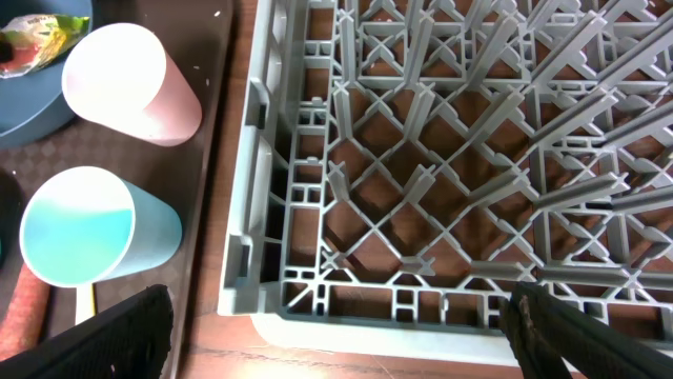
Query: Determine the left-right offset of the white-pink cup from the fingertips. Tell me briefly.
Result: About 16.1 centimetres left, I think.
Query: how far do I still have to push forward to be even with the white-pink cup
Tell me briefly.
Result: 19.8 centimetres or so.
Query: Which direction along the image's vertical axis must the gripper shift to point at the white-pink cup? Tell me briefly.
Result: Needs to go up.
